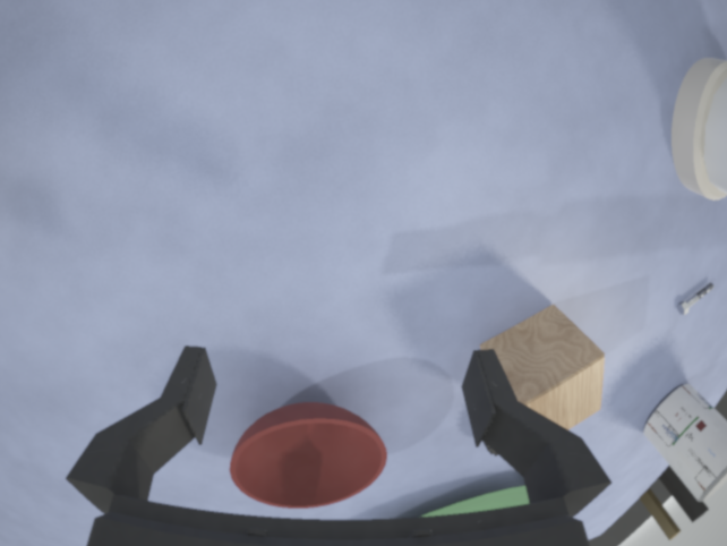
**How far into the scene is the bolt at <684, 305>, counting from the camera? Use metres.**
Approx. 0.247m.

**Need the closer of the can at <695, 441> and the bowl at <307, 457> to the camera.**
The bowl.

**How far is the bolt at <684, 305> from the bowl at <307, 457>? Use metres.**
Approx. 0.295m.

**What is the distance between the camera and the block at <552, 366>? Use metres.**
Approx. 0.181m.

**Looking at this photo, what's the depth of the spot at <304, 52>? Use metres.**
Approx. 0.129m.

